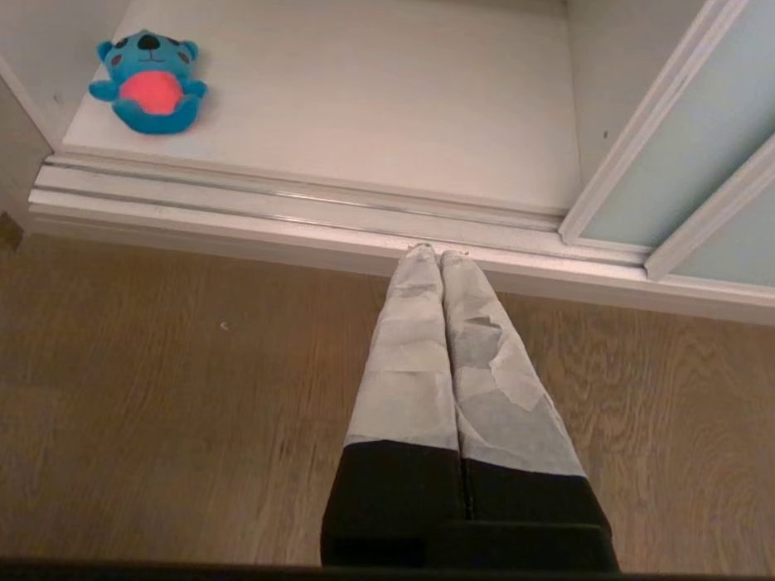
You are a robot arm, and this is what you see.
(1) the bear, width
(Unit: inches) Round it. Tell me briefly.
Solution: The bear is approximately 5 inches in width.
